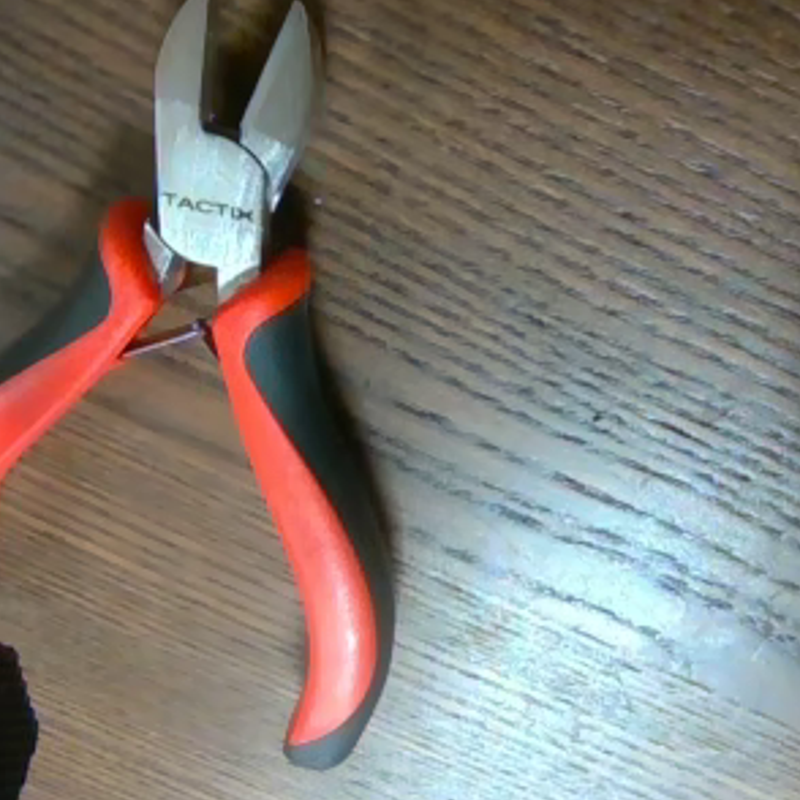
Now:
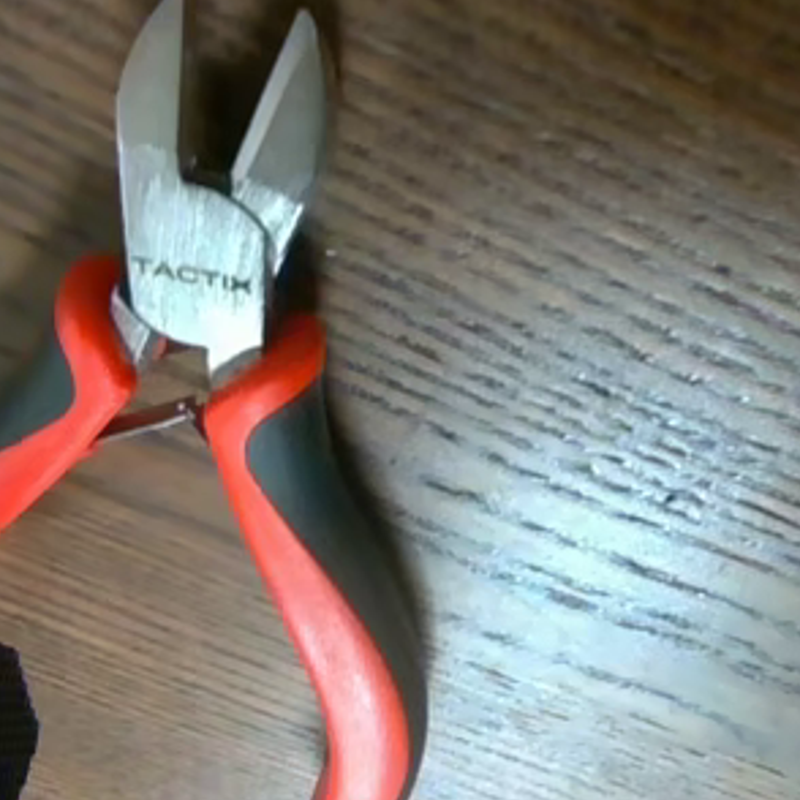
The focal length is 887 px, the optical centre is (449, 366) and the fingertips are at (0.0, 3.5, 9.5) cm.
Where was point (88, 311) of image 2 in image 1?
[124, 235]
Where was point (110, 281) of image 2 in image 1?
[143, 214]
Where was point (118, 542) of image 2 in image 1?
[135, 461]
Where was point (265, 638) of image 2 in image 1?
[257, 554]
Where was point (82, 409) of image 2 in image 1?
[116, 317]
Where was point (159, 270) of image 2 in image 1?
[182, 203]
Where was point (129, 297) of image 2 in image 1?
[157, 226]
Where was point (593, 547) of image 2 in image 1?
[536, 464]
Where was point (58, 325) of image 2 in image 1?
[101, 246]
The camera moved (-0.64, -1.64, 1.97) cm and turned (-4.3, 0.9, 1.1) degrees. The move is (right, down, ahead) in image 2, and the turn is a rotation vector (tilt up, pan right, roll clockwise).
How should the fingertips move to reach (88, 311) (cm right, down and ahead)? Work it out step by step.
Match in image 1: (124, 235)
Lens distortion: small
Without the rotation = (124, 235) rotated by (4.3, -0.9, -1.1) degrees = (100, 172)
Disparity in y = 172 - 311 = -139 px
Pixels from centre = 172 - 366 = -194 px
Depth = (focal length * move down - pixels from centre * move ahead) / disparity = (887 * (-1.64) - (-194) * 1.97) / (-139) = (-1454.68 - (-382.18)) / (-139) = -1072.5 / (-139) = 7.7 cm
Right of the camera = (x - centre x) * depth / focal length = (88 - 449) * 7.7 / 887 = -3.1 cm
Down from the camera = (y - centre y) * depth / focal length = (311 - 366) * 7.7 / 887 = -0.5 cm
From the fingertips = (right, down, depth) - fingertips = (-3.1, -0.5, 7.7) - (0.0, 3.5, 9.5) = (-3.1, -4.0, -1.8) cm
Would the fingertips close on that exact spot? no
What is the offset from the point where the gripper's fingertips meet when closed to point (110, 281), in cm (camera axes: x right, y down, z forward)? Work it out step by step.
Match in image 1: (143, 214)
Lens distortion: small
Without the rotation = (143, 214) rotated by (4.3, -0.9, -1.1) degrees = (119, 150)
Disparity in y = 150 - 281 = -131 px
Pixels from centre = 150 - 366 = -216 px
Depth = (focal length * move down - pixels from centre * move ahead) / disparity = (887 * (-1.64) - (-216) * 1.97) / (-131) = (-1454.68 - (-425.52)) / (-131) = -1029.16 / (-131) = 7.9 cm
Right of the camera = (x - centre x) * depth / focal length = (110 - 449) * 7.9 / 887 = -3.0 cm
Down from the camera = (y - centre y) * depth / focal length = (281 - 366) * 7.9 / 887 = -0.8 cm
From the fingertips = (right, down, depth) - fingertips = (-3.0, -0.8, 7.9) - (0.0, 3.5, 9.5) = (-3.0, -4.3, -1.6) cm
Would the fingertips close on that exact spot? no
